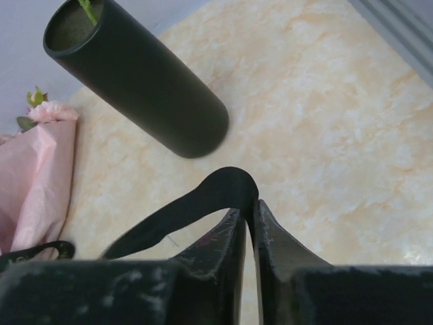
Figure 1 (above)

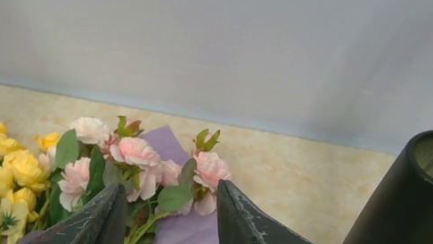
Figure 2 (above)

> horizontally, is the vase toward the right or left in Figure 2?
right
